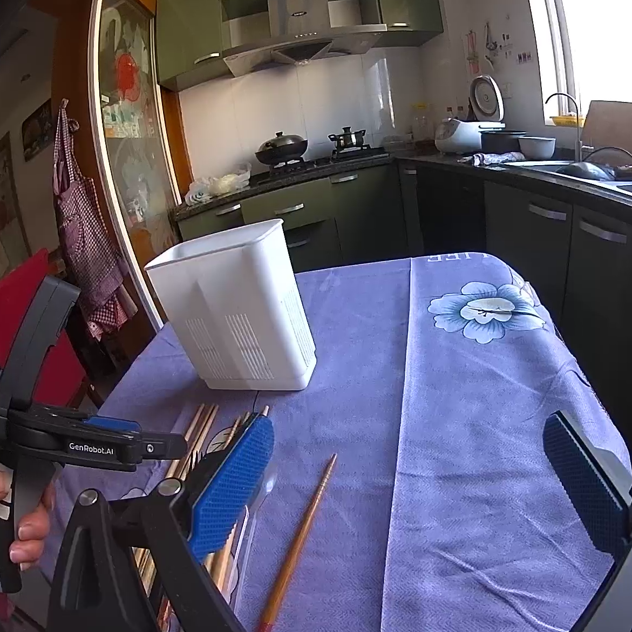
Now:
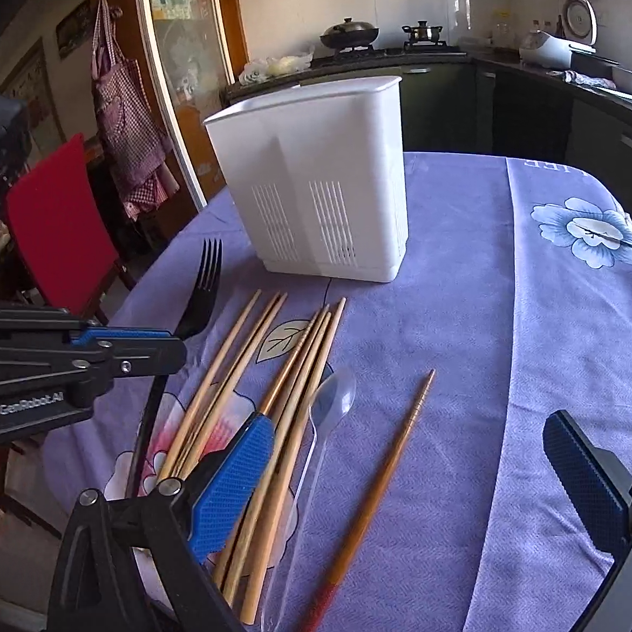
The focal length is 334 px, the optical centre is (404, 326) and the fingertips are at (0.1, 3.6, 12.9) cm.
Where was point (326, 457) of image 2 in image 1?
[256, 528]
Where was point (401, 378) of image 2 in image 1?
[312, 464]
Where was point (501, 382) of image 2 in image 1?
[391, 457]
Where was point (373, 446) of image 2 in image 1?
[291, 517]
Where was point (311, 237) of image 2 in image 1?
[235, 358]
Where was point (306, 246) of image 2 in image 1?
[234, 366]
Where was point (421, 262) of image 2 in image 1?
[329, 369]
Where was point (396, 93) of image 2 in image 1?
[280, 236]
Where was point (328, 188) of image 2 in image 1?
[239, 319]
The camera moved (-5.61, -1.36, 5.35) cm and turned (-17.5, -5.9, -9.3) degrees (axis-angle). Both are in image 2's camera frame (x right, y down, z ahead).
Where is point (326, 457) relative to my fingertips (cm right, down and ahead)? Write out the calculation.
Match in image 1: (256, 528)
Lens distortion: too large to triangulate
Depth: about 18.5 cm
Right of the camera: about -4.7 cm
Down from the camera: about 7.9 cm
From the fingertips = (right, down, depth) - fingertips = (-4.7, 7.9, 18.5) - (0.1, 3.6, 12.9) = (-4.8, 4.3, 5.6) cm
Would closing now pinch that exact spot? no
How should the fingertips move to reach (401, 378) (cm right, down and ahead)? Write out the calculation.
Match in image 1: (312, 464)
Lens distortion: too large to triangulate
Depth: about 21.8 cm
Right of the camera = (x - centre x) * depth / focal length = (401 - 404) * 21.8 / 334 = -0.2 cm
Down from the camera = (y - centre y) * depth / focal length = (378 - 326) * 21.8 / 334 = 3.4 cm
From the fingertips = (right, down, depth) - fingertips = (-0.2, 3.4, 21.8) - (0.1, 3.6, 12.9) = (-0.3, -0.2, 8.9) cm
Would closing now pinch that exact spot? no
